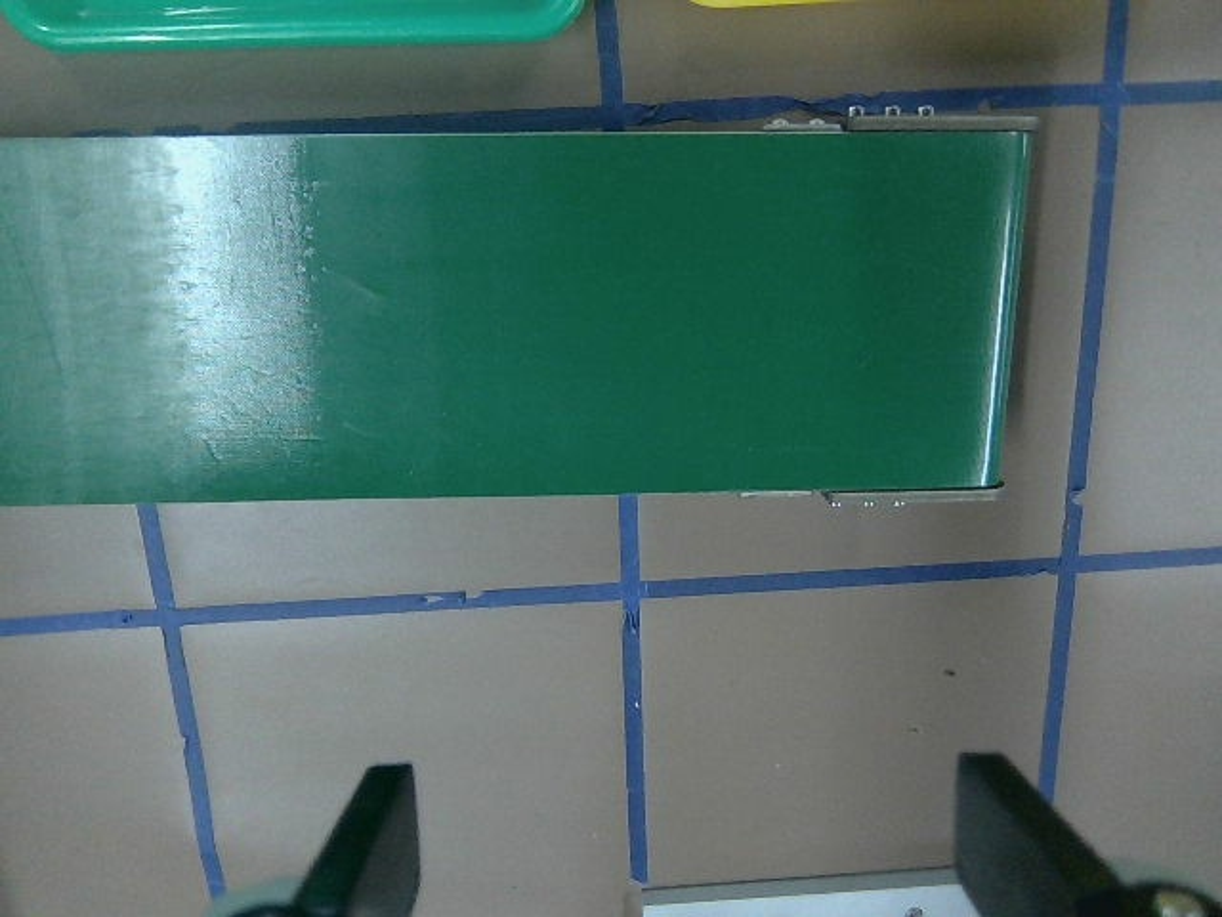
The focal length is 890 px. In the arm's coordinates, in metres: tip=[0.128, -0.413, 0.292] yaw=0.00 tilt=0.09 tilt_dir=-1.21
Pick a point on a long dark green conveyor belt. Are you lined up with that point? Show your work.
Long dark green conveyor belt: at (516, 314)
Going straight down, the gripper lands at: (625, 488)
Error right in the picture ≈ -0.043 m
Error up in the picture ≈ 0.076 m
Picture right, in the arm's axes = (cos(yaw), sin(yaw)) = (cos(0.00), sin(0.00)) = (1.000, 0.000)
Picture up, in the arm's axes = (-sin(yaw), cos(yaw)) = (0.000, 1.000)
Move = error right · picture right + error up · picture up = -0.043 · (1.000, 0.000) + 0.076 · (0.000, 1.000) = (-0.043, 0.076) m
Goal = tip + move = (0.128, -0.413) + (-0.043, 0.076) = (0.085, -0.337) m
Distance to move = √((-0.043)² + 0.076²) = 0.087 m
Lined up (within 0.02 m)? 0.087 ≥ 0.02, so no
